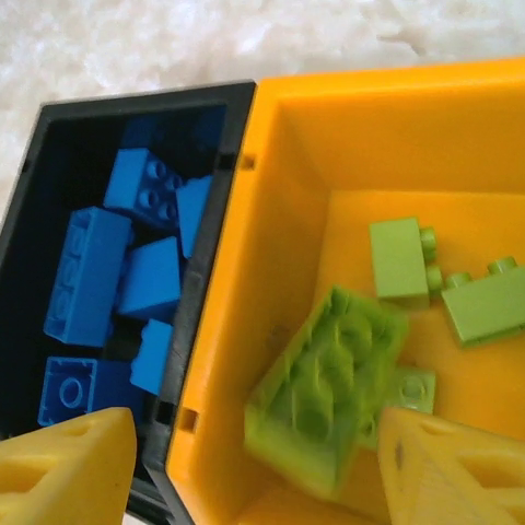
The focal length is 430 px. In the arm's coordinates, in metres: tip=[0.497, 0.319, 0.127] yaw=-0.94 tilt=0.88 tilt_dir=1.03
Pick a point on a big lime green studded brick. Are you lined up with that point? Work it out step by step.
Big lime green studded brick: pixel (325, 383)
Where the gripper would land if lowered straight down: (318, 425)
Gap right in the picture ≈ 0.002 m
Gap up in the picture ≈ 0.013 m
Picture right, in the arm's axes = (cos(yaw), sin(yaw)) = (cos(-0.94), sin(-0.94)) = (0.590, -0.808)
Picture up, in the arm's axes = (-sin(yaw), cos(yaw)) = (0.808, 0.590)
Move = gap right · picture right + gap up · picture up = 0.002 · (0.590, -0.808) + 0.013 · (0.808, 0.590) = (0.012, 0.006) m
Goal = tip + move = (0.497, 0.319) + (0.012, 0.006) = (0.509, 0.325) m
Distance to move = √(0.012² + 0.006²) = 0.013 m
Lined up (within 0.02 m)? 0.013 < 0.02, so yes
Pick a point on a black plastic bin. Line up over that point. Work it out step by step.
Black plastic bin: pixel (196, 279)
Where the gripper would land if lowered straight down: (318, 425)
Gap right in the picture ≈ -0.036 m
Gap up in the picture ≈ 0.047 m
Picture right, in the arm's axes = (cos(yaw), sin(yaw)) = (cos(-0.94), sin(-0.94)) = (0.590, -0.808)
Picture up, in the arm's axes = (-sin(yaw), cos(yaw)) = (0.808, 0.590)
Move = gap right · picture right + gap up · picture up = -0.036 · (0.590, -0.808) + 0.047 · (0.808, 0.590) = (0.017, 0.057) m
Goal = tip + move = (0.497, 0.319) + (0.017, 0.057) = (0.514, 0.376) m
Distance to move = √(0.017² + 0.057²) = 0.059 m
Lined up before the move (within 0.02 m)? 0.059 ≥ 0.02, so no
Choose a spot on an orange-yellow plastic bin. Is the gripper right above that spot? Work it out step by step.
Orange-yellow plastic bin: pixel (396, 143)
Where the gripper would land if lowered straight down: (318, 425)
Gap right in the picture ≈ 0.032 m
Gap up in the picture ≈ 0.105 m
Picture right, in the arm's axes = (cos(yaw), sin(yaw)) = (cos(-0.94), sin(-0.94)) = (0.590, -0.808)
Picture up, in the arm's axes = (-sin(yaw), cos(yaw)) = (0.808, 0.590)
Move = gap right · picture right + gap up · picture up = 0.032 · (0.590, -0.808) + 0.105 · (0.808, 0.590) = (0.104, 0.036) m
Goal = tip + move = (0.497, 0.319) + (0.104, 0.036) = (0.601, 0.355) m
Distance to move = √(0.104² + 0.036²) = 0.110 m
Lined up (within 0.02 m)? 0.110 ≥ 0.02, so no
